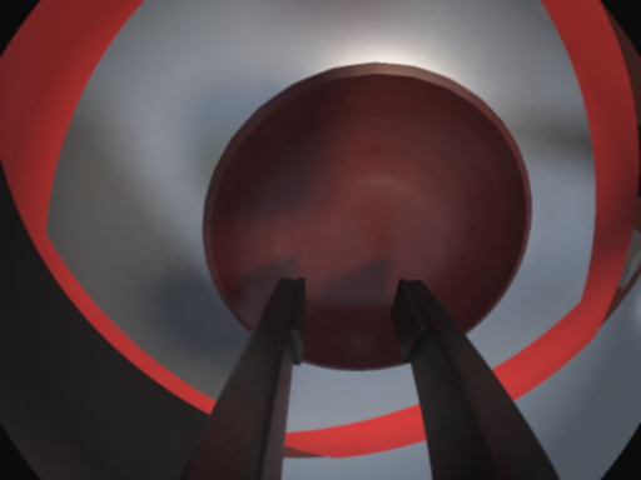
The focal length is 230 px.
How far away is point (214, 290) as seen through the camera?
107 mm

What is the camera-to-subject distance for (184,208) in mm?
87

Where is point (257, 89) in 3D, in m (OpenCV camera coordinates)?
(-0.022, -0.053, 0.066)

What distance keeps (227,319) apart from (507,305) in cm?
17.4

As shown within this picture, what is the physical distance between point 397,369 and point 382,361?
63 mm

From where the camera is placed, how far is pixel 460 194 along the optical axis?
0.241ft

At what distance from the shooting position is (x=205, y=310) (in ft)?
0.38

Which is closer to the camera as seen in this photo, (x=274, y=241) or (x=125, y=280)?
(x=274, y=241)

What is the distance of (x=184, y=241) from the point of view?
95 millimetres

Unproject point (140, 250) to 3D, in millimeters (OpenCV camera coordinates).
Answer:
(-98, 6, 98)

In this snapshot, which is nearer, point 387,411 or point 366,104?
point 366,104

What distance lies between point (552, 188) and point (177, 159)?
18.1 centimetres

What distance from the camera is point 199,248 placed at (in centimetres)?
9.6

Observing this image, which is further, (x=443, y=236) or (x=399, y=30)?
(x=443, y=236)

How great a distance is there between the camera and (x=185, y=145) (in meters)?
0.07

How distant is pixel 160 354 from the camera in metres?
0.15

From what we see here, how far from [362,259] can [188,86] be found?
0.10 metres

